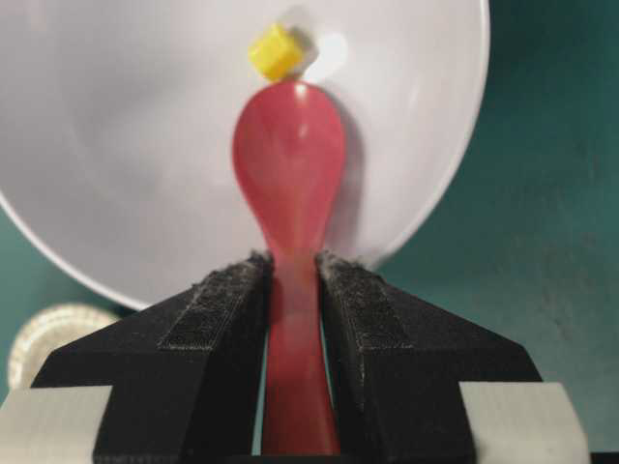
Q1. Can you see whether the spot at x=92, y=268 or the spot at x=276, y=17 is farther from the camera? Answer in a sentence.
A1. As for the spot at x=92, y=268 and the spot at x=276, y=17, the farther away is the spot at x=276, y=17.

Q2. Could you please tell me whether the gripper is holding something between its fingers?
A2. Yes, it is.

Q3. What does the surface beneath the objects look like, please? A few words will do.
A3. A plain dark green surface

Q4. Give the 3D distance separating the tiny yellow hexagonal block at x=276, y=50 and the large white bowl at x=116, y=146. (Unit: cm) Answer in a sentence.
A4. The segment joining the tiny yellow hexagonal block at x=276, y=50 and the large white bowl at x=116, y=146 has a length of 6.4cm.

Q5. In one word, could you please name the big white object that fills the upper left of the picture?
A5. Bowl

